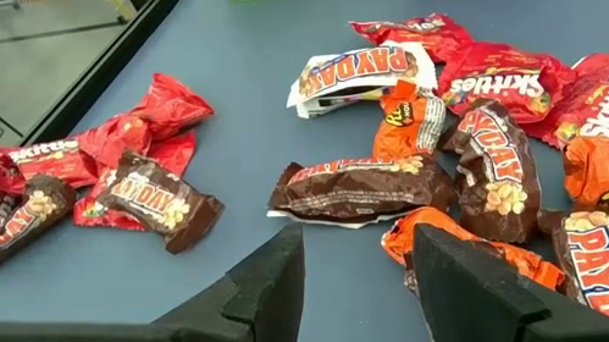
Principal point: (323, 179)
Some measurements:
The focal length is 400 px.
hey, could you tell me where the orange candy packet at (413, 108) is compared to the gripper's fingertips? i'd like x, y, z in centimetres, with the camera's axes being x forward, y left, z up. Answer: (11.8, -4.2, 6.0)
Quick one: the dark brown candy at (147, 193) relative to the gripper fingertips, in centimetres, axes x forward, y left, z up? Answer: (13.4, 11.8, 1.1)
